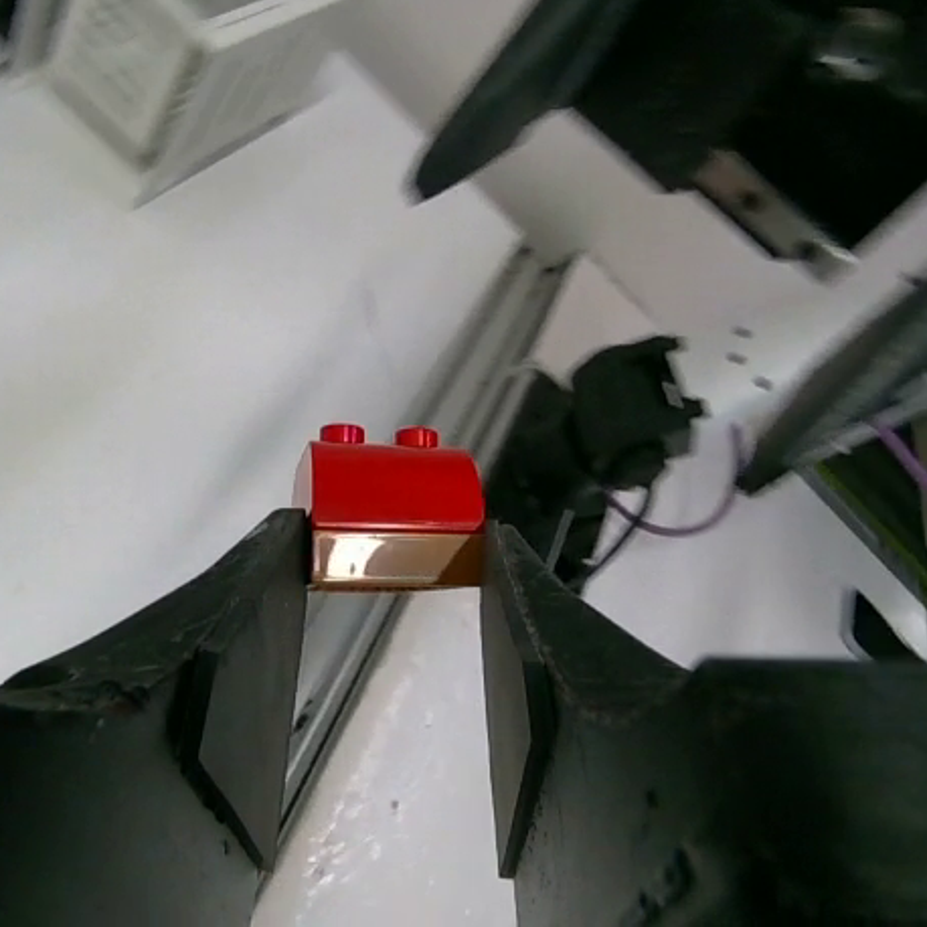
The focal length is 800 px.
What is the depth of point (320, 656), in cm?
45.4
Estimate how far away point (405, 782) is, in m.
0.44
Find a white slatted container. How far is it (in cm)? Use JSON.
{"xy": [185, 55], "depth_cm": 42.4}
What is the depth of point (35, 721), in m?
0.04
